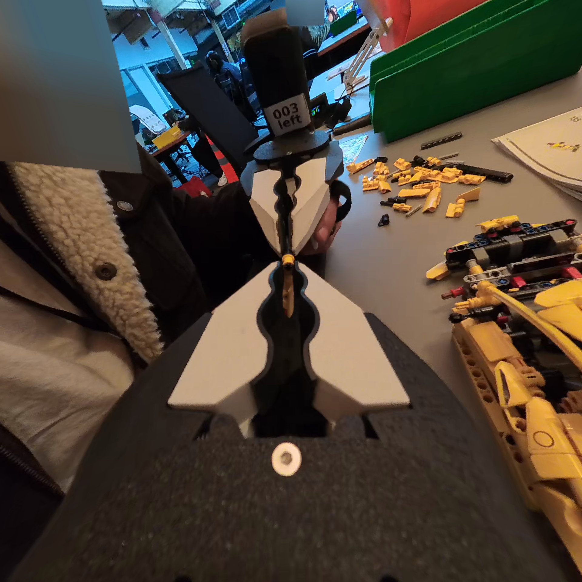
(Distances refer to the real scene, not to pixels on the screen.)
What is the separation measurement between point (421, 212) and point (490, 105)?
0.932 feet

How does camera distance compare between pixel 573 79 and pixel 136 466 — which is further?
pixel 573 79

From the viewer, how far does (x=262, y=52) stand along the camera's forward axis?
0.19 m

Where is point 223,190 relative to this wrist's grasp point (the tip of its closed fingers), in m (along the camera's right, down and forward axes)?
(-0.103, -0.139, 0.223)

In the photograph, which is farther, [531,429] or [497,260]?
[497,260]

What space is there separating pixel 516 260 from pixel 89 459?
27.5 cm

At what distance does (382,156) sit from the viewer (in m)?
0.44

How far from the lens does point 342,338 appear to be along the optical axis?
0.08 metres

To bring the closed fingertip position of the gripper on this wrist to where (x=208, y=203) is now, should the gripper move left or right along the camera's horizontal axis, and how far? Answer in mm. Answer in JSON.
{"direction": "left", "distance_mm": 129}

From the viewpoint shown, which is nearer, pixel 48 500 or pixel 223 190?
pixel 48 500

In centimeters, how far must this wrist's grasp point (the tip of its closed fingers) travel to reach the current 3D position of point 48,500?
22.5

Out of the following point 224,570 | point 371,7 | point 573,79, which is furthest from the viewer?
point 371,7

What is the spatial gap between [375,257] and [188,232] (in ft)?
0.93

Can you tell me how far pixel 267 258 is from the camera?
35.6cm

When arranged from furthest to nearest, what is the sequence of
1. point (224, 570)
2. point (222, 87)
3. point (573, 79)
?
point (222, 87) → point (573, 79) → point (224, 570)

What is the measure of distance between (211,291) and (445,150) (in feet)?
1.38

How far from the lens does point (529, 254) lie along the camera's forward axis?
19.4 cm

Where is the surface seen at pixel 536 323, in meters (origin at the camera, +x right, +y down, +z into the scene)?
(0.118, 0.016, 0.117)

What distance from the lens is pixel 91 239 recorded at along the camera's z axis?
201 mm

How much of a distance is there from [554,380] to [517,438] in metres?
0.04

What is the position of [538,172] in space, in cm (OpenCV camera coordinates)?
(26.2, -12.5, 25.8)

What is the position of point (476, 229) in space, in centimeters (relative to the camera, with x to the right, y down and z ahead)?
(18.9, -6.2, 24.8)

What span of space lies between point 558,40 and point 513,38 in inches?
2.26

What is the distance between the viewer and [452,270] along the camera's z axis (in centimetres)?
22.8

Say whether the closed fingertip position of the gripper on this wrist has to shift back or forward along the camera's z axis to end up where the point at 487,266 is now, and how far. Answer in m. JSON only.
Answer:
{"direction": "forward", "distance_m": 0.044}

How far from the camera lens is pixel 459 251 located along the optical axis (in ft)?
0.69

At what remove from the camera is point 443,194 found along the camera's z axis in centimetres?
30.4
